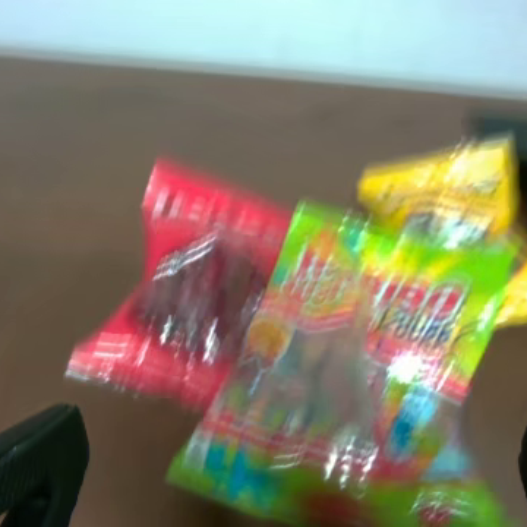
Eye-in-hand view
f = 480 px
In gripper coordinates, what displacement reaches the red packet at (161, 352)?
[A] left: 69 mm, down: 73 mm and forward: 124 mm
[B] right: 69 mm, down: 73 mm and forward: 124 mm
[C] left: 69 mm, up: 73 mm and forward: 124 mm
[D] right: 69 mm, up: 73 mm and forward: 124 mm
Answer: [A]
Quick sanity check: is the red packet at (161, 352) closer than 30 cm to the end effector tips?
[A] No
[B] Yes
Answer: [B]
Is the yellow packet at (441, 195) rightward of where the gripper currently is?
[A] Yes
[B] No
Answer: [A]
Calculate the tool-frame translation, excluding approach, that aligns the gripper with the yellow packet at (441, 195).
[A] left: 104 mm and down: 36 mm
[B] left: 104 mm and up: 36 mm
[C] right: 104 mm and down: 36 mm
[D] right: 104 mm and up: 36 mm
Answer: [C]
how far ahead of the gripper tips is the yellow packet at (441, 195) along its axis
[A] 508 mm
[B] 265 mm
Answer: [B]
